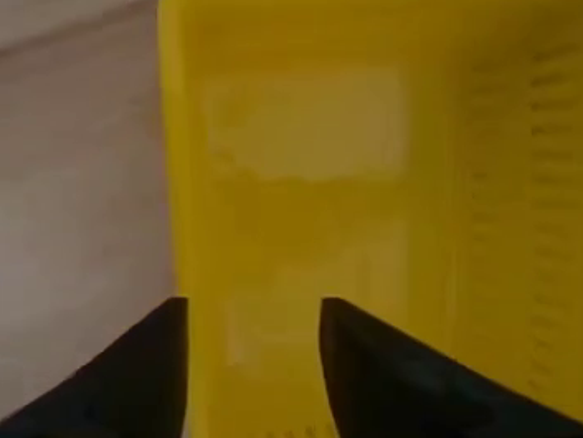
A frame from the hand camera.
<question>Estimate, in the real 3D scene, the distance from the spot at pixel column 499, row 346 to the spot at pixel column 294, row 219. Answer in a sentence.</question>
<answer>That's roughly 89 mm.</answer>
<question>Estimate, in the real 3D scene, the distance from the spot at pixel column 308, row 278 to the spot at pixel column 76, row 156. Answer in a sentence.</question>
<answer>That's roughly 99 mm.</answer>
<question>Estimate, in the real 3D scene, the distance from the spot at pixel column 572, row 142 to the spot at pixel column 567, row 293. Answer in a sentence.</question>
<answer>That's roughly 47 mm.</answer>
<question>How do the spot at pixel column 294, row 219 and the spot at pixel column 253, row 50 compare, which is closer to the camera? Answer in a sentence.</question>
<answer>It looks like the spot at pixel column 253, row 50 is nearer.</answer>
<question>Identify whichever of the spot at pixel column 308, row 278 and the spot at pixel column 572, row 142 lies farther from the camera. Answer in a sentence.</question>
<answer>The spot at pixel column 308, row 278 is the more distant one.</answer>
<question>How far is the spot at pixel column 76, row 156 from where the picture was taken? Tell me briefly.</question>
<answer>About 184 mm from the camera.</answer>
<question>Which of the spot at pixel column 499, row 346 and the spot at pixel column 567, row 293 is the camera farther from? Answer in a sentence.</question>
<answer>The spot at pixel column 499, row 346 is deeper.</answer>
